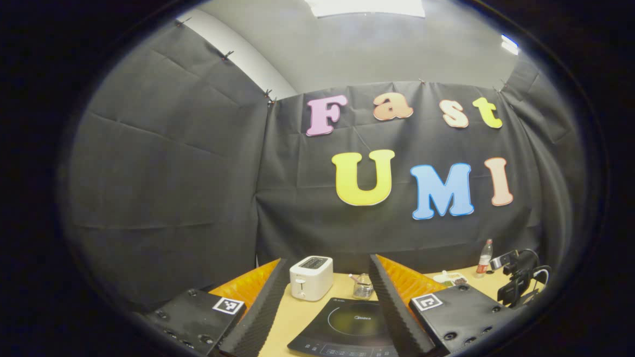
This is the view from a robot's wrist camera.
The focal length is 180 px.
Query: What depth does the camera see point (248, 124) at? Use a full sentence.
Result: The z-distance from the camera to point (248, 124) is 110.3 cm.
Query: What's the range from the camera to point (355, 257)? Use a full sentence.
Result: Seen from the camera, point (355, 257) lies at a depth of 82.1 cm.
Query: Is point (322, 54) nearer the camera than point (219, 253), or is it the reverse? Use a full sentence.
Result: In the depth comparison of point (322, 54) and point (219, 253), the closer one is point (219, 253).
